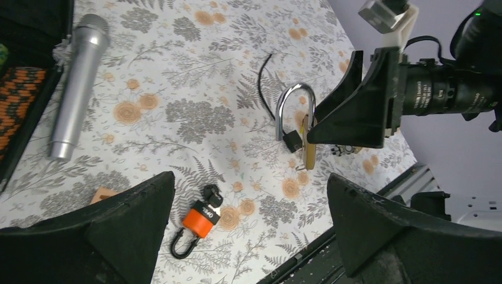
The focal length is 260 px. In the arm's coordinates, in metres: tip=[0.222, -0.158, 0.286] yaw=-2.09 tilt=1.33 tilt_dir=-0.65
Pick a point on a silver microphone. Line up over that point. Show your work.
Silver microphone: pixel (91, 38)
Going straight down, the gripper lands at: (161, 224)
Offset right in the picture: about -0.146 m
Offset up in the picture: about 0.256 m
Picture right, in the arm's axes = (cos(yaw), sin(yaw)) = (cos(-2.09), sin(-2.09)) = (-0.496, -0.868)
Picture up, in the arm's axes = (-sin(yaw), cos(yaw)) = (0.868, -0.496)
Move = offset right * picture right + offset up * picture up = -0.146 * (-0.496, -0.868) + 0.256 * (0.868, -0.496) = (0.295, 0.000) m
New position = tip + move = (0.222, -0.158) + (0.295, 0.000) = (0.517, -0.158) m
Distance to move = sqrt(0.295^2 + 0.000^2) = 0.295 m
Lined up already (within 0.02 m)? 0.295 >= 0.02, so no
